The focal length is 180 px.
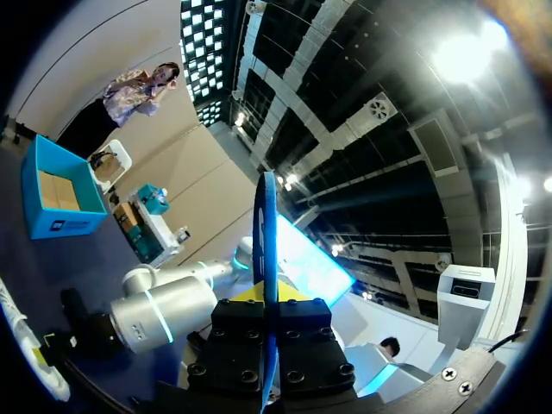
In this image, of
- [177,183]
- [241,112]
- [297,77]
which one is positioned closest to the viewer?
[177,183]

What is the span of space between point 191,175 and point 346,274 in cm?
216.9

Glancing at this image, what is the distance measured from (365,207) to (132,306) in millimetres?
5507

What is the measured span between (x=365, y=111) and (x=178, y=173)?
3429 millimetres

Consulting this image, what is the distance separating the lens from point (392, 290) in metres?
5.443

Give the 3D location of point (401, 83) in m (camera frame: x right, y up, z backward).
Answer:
(2.153, 2.168, -1.931)

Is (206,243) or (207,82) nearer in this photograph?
(206,243)

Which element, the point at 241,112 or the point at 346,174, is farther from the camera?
the point at 241,112

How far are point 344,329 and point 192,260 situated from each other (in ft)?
7.212

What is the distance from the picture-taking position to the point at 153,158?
2189mm

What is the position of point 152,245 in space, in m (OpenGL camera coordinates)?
(-1.259, -0.352, -1.557)

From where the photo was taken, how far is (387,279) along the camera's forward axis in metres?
5.541

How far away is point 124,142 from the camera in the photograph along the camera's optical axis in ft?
5.422

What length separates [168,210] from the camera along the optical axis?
2.044m

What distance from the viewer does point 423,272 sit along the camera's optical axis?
3903mm

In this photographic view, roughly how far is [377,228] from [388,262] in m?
1.441

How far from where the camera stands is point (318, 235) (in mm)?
7820

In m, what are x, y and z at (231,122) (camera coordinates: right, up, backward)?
(-1.925, 3.985, -7.399)

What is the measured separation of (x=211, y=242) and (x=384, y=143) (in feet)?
12.339

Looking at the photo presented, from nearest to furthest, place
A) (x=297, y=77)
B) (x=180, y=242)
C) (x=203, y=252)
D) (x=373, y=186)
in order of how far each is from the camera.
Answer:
(x=180, y=242)
(x=203, y=252)
(x=297, y=77)
(x=373, y=186)

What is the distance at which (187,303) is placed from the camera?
0.798 feet

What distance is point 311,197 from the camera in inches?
261.91

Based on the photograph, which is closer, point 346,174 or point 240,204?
point 240,204
